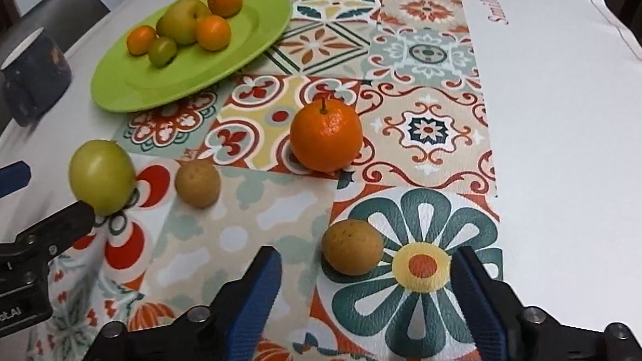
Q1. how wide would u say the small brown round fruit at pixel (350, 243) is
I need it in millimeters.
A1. 27mm

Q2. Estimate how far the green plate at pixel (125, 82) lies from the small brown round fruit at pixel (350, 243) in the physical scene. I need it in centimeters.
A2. 26.7cm

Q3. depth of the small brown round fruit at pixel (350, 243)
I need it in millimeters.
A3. 134mm

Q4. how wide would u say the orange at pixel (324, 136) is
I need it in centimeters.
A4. 4.0cm

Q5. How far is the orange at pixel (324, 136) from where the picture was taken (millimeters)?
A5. 162mm

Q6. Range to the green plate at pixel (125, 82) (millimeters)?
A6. 234mm

